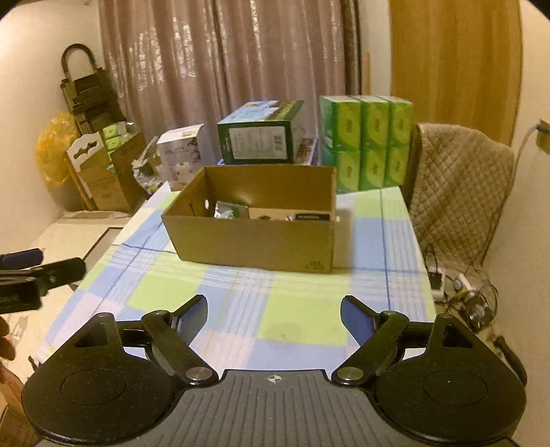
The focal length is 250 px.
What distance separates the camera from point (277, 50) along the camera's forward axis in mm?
1272

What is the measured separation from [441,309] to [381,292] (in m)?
0.467

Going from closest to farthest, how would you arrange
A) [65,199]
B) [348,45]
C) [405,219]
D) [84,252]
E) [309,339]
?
[309,339], [405,219], [84,252], [348,45], [65,199]

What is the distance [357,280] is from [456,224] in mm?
592

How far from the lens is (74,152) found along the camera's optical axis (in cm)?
117.4

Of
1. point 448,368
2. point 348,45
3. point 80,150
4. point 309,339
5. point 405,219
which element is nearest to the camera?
point 448,368

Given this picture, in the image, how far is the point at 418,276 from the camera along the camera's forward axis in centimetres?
45.6

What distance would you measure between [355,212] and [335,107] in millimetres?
269

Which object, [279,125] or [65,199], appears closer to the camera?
[279,125]

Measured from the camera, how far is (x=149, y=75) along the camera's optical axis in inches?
56.58

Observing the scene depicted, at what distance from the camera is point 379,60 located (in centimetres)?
68.6

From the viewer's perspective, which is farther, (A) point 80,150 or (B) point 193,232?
(A) point 80,150

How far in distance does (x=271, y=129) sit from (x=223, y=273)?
1.216ft

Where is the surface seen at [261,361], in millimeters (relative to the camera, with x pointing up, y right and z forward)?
(-190, -20, 367)

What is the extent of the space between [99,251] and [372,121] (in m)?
1.123

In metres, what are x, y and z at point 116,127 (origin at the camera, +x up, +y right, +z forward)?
(0.693, -0.991, 1.286)

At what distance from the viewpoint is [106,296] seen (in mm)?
483

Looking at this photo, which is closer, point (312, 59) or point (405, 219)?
point (405, 219)

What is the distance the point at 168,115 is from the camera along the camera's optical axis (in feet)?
5.363

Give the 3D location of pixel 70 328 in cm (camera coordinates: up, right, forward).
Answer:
(-19.9, -45.1, 40.9)

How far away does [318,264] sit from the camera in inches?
18.72

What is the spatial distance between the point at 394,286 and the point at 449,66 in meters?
0.682

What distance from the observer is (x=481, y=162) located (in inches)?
24.36
